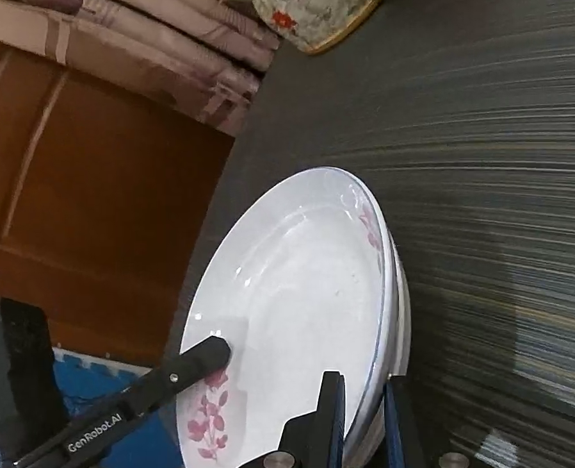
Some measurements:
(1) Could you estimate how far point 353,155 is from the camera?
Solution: The depth is 25.6 centimeters.
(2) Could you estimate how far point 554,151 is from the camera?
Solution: The depth is 13.8 centimeters.
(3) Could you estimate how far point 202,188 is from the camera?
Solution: The depth is 96.5 centimeters.
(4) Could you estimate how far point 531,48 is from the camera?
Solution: The depth is 16.4 centimeters.
